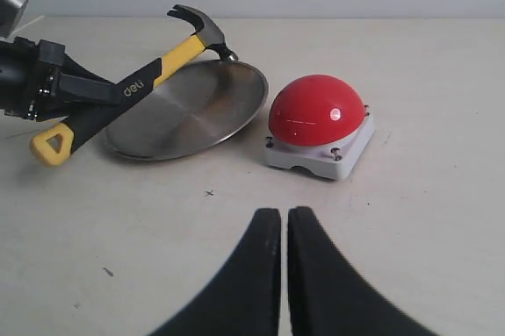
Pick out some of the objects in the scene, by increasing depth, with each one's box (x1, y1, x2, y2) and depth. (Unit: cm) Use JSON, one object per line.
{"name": "red dome push button", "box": [265, 75, 375, 180], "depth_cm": 37.9}
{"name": "silver metal bowl", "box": [104, 60, 269, 161], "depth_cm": 55.2}

